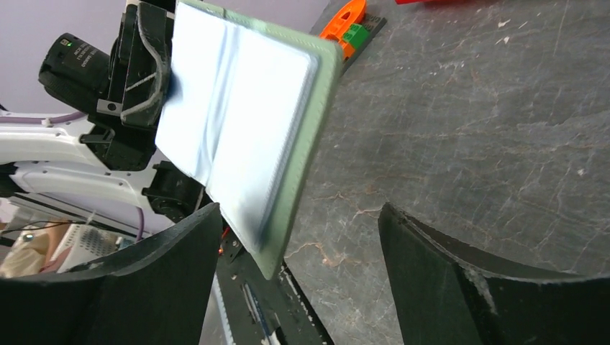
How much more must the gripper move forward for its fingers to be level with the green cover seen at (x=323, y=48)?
2.2 cm
